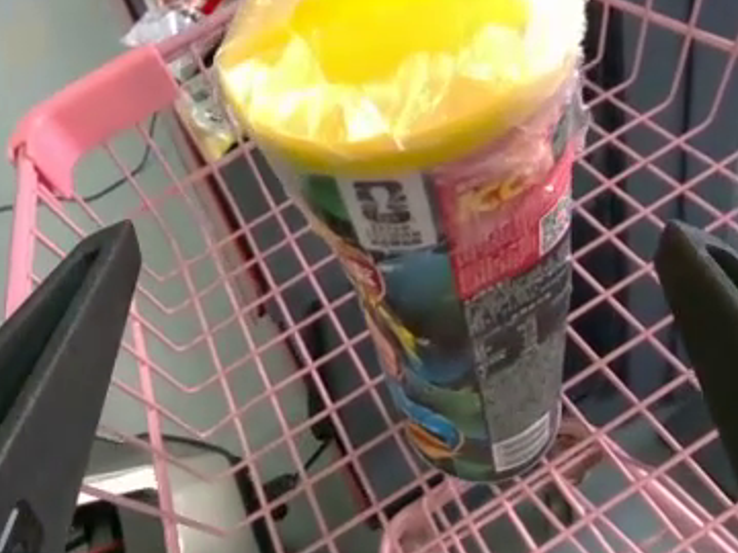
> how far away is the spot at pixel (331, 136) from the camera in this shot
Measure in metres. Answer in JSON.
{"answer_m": 0.12}
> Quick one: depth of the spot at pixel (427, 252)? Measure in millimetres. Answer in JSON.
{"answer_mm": 146}
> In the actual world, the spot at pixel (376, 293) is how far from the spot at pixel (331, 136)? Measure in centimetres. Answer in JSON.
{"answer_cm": 6}
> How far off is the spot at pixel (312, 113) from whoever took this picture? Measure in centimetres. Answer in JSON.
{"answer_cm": 12}
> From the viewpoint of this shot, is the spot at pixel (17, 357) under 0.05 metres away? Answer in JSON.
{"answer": false}
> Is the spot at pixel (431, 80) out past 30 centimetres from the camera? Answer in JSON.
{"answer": false}
